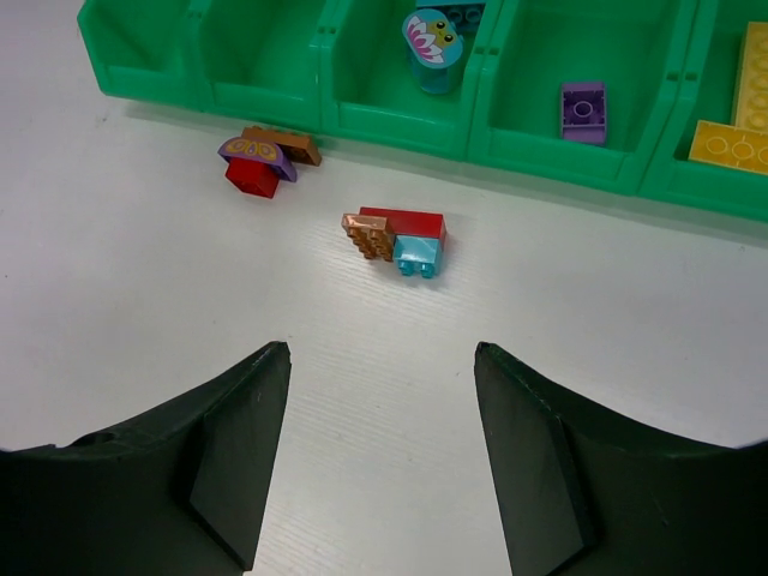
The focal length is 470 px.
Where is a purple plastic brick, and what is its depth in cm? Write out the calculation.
Pixel: (582, 102)
Edge pixels: (562, 114), (605, 114)
Size in pixels = 605 − 562 = 43 px
True size ≈ 3.1 cm
Distance = focal length × true size / size in pixels = 470 × 3.1 / 43 = 33.9 cm
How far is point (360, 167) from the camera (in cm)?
40.3
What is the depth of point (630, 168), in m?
0.314
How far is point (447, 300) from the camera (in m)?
0.358
